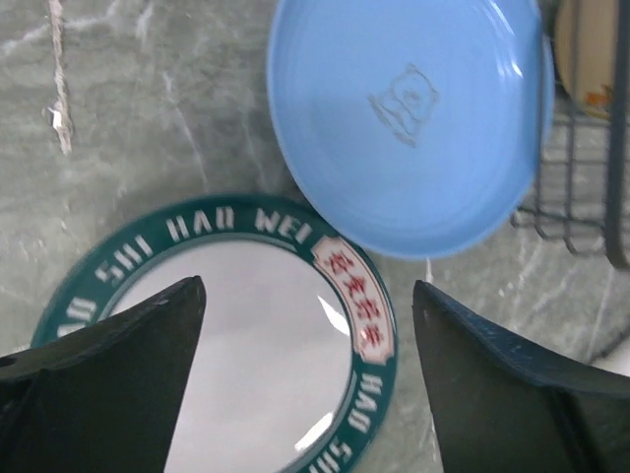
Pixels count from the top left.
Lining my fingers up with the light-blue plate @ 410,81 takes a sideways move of 5.9 centimetres right.
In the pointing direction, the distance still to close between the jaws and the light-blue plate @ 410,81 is 16.6 centimetres.
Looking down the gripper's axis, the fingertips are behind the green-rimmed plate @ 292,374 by 2.0 centimetres.
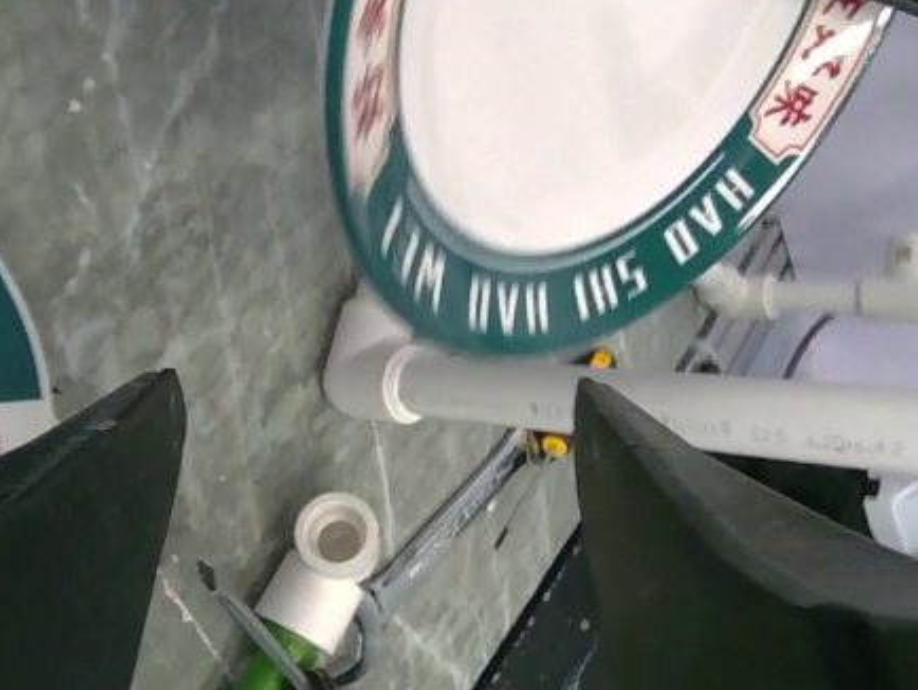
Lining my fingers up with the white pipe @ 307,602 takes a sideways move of 3.8 centimetres left.
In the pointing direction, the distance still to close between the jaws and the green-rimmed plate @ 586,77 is 11.3 centimetres.
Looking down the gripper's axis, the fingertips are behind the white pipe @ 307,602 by 5.4 centimetres.
